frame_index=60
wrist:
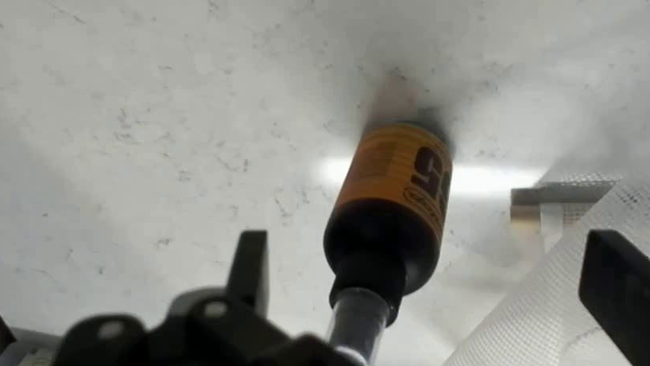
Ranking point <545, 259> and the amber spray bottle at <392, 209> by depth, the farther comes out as point <545, 259>.
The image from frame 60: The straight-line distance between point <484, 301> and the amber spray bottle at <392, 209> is 148 mm.
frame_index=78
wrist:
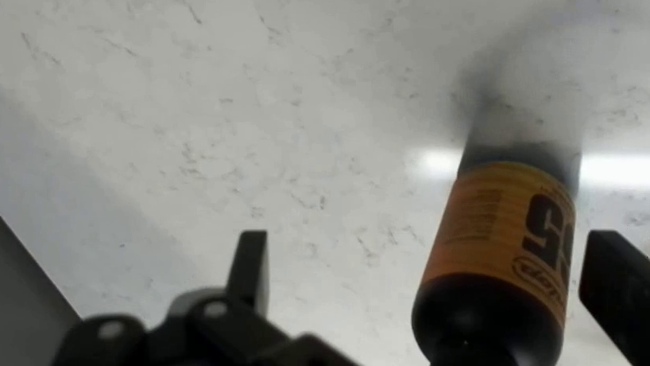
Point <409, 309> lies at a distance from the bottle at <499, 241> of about 136 mm.
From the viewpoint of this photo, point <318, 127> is 258 mm away.
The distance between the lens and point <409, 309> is 324 mm.
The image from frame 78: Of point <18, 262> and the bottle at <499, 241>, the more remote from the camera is point <18, 262>.
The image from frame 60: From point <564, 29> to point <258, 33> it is 135 mm.
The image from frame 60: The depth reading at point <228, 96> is 306 mm.
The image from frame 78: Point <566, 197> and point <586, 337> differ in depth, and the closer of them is point <566, 197>.
